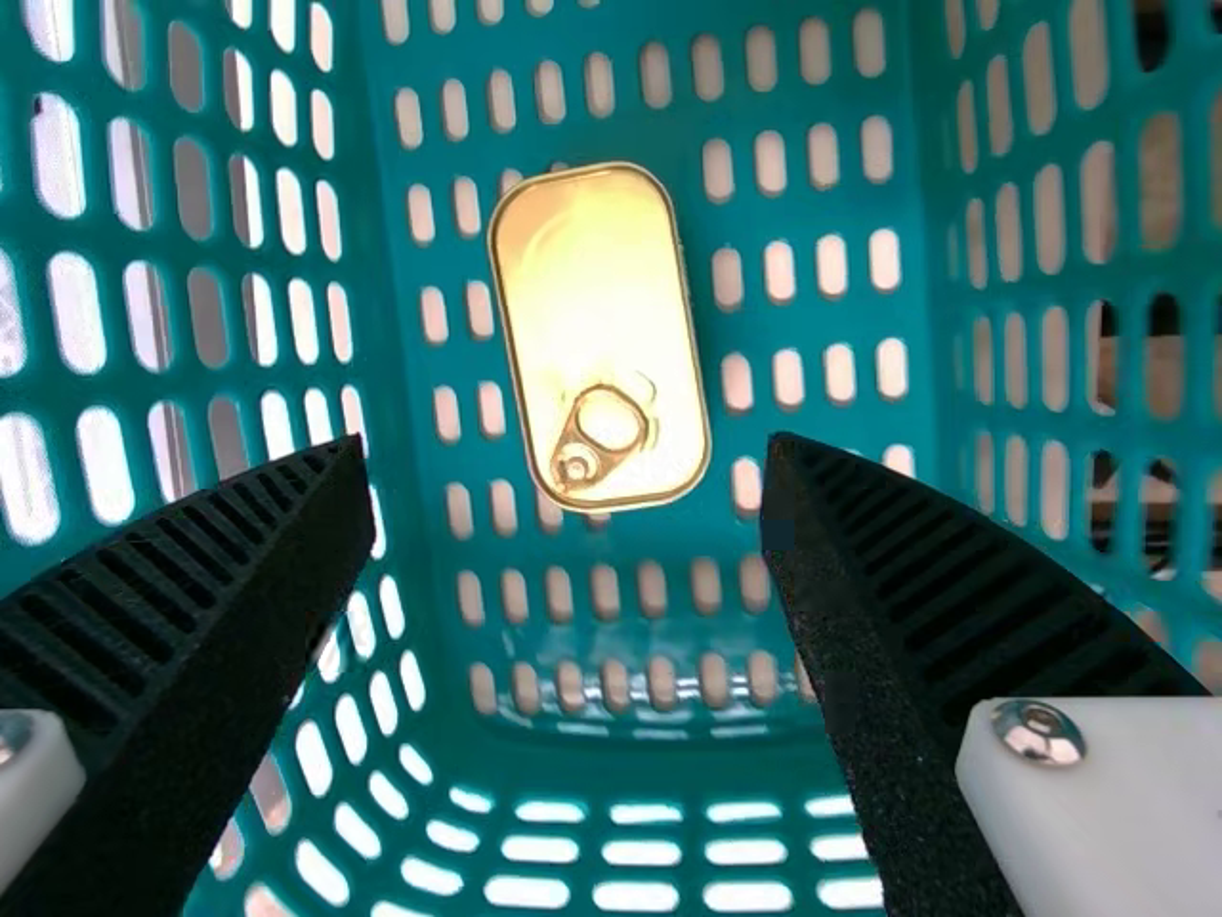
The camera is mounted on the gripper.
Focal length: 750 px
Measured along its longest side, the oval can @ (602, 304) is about 4.1 inches.
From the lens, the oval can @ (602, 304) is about 8.9 inches away.
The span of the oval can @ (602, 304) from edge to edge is 2.3 inches.
